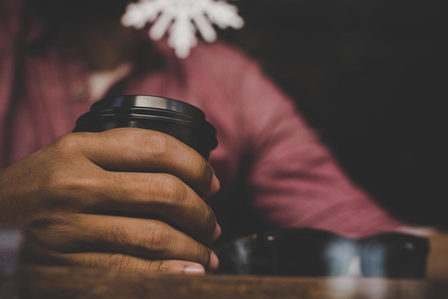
which nearer the dark blurred object on table @ (324, 253) vs the black plastic cup @ (152, 120) = the black plastic cup
camera depth of the spot at (84, 166) = 196 mm
the spot at (133, 254) camera distance = 188 mm
the spot at (155, 124) distance to camera = 201 mm
